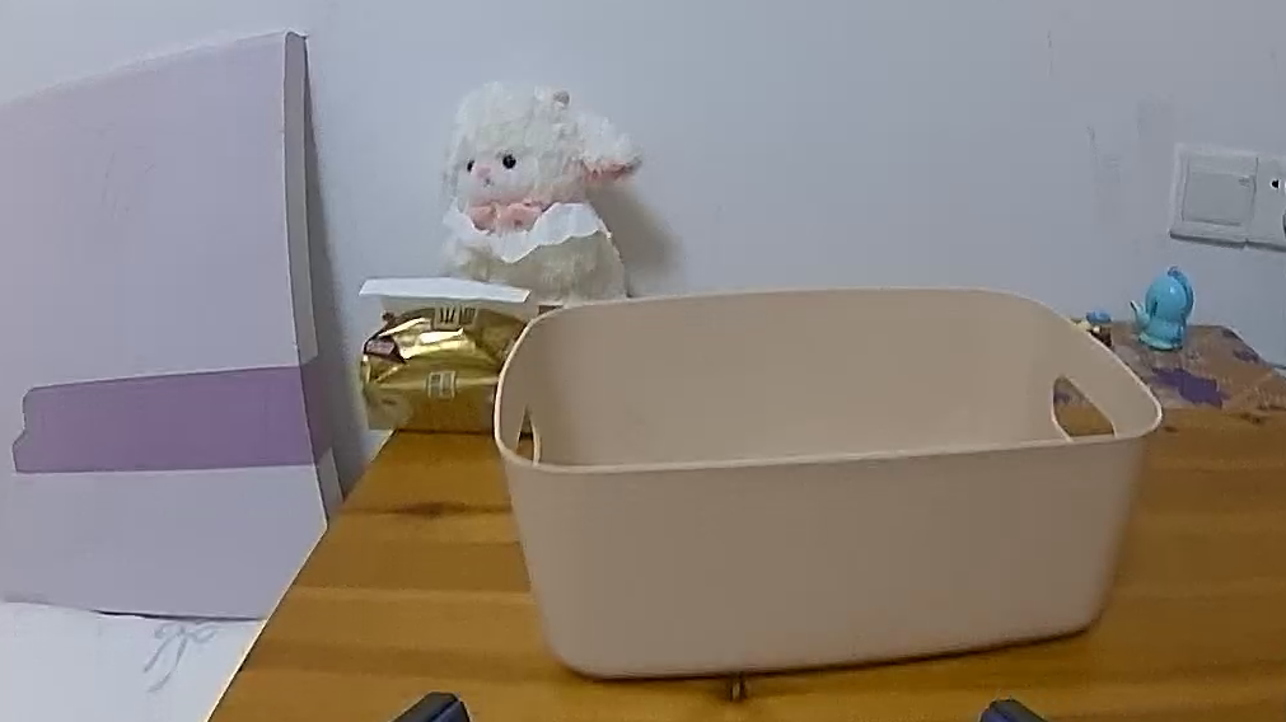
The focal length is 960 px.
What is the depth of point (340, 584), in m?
0.498
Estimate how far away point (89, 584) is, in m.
0.844
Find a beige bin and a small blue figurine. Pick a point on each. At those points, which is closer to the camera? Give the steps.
Beige bin: pixel (757, 477), depth ≈ 35.8 cm
Small blue figurine: pixel (1167, 305), depth ≈ 76.4 cm
Depths: 35.8 < 76.4
Answer: beige bin
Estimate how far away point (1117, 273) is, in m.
0.829
